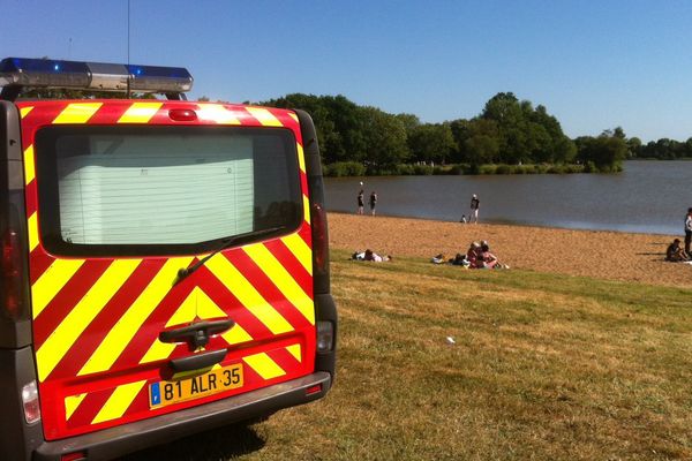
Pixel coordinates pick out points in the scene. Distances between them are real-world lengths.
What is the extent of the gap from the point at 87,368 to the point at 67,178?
0.91 m

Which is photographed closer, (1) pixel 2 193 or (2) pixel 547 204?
(1) pixel 2 193

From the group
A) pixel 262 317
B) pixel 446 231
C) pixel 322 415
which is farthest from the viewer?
pixel 446 231

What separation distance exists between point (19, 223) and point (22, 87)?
123 cm

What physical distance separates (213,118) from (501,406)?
2.83 metres

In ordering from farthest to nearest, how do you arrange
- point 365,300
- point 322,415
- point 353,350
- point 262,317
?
point 365,300
point 353,350
point 322,415
point 262,317

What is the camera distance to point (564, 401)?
4.76 m

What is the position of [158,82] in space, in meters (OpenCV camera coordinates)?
(-1.25, -0.98, 4.34)

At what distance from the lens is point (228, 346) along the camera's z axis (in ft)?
11.8

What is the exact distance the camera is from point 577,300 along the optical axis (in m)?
9.76

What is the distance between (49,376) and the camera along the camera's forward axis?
301 cm

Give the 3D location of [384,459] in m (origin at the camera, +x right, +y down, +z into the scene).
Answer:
(0.23, 1.34, 3.83)

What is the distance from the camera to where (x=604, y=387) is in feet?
16.7

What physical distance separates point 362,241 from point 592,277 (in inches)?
414

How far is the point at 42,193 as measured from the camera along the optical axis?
9.80 ft

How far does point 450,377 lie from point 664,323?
4127 mm

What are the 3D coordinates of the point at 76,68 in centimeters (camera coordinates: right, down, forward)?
(-168, -101, 407)

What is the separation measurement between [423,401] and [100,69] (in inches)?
124

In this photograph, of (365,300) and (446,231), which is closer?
(365,300)

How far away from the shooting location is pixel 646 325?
7805 millimetres

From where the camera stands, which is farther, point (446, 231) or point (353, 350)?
point (446, 231)

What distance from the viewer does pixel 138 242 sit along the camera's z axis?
3.28 meters

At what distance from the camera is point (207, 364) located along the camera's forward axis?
3467mm
